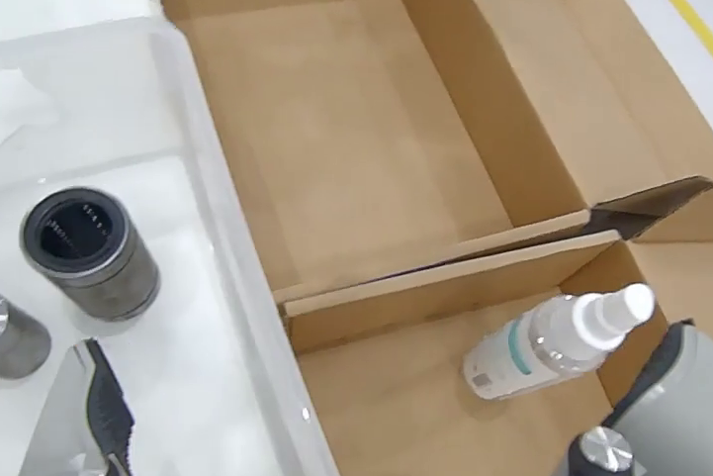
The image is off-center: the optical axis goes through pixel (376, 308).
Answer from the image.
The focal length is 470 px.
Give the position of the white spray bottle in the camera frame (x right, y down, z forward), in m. (0.088, 0.016, 0.217)
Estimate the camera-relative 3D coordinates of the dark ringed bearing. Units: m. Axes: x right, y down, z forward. (-0.132, -0.021, 0.225)
